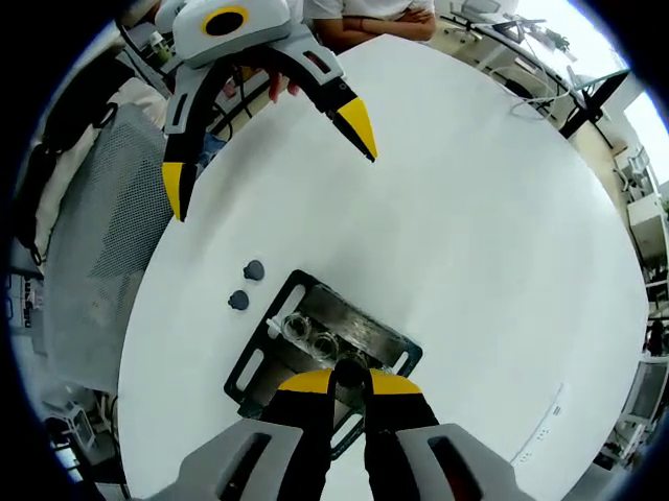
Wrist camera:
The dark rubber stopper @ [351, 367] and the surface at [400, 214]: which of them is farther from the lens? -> the surface at [400, 214]
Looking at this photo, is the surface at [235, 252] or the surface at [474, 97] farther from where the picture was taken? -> the surface at [474, 97]
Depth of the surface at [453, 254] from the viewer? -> 0.196 metres
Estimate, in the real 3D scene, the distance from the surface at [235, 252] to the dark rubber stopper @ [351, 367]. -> 0.159 metres
